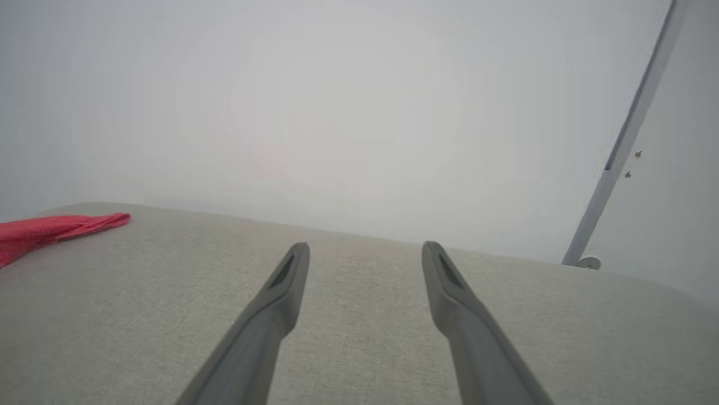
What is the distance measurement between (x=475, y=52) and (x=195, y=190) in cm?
60.8

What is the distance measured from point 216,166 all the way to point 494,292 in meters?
0.55

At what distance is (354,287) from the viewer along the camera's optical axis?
0.30 m

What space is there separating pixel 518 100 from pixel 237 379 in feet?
1.65

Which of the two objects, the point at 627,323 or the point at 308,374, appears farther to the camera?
the point at 627,323

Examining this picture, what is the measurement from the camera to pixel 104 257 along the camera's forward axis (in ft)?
1.16

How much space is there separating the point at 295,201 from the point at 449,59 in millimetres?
379

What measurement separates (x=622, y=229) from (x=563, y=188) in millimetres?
177

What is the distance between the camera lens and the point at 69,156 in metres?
0.65

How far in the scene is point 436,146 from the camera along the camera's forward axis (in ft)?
1.57

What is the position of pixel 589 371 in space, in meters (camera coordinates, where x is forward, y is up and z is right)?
(0.222, -0.141, 0.193)

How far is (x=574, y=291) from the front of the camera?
0.31 metres

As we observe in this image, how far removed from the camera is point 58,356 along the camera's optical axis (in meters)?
0.23

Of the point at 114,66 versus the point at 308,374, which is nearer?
the point at 308,374

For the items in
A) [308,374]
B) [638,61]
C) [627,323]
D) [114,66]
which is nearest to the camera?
[308,374]

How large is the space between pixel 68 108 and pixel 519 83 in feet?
2.98

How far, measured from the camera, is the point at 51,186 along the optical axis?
70.0 centimetres

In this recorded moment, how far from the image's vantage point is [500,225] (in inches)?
20.18

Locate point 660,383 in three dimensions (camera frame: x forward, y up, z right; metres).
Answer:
(0.212, -0.151, 0.251)

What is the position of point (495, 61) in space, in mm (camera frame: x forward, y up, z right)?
(413, 213, 208)

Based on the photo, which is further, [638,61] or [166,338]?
[638,61]

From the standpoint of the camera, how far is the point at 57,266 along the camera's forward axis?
34.0 cm

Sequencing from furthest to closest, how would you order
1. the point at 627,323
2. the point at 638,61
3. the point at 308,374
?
the point at 638,61
the point at 627,323
the point at 308,374
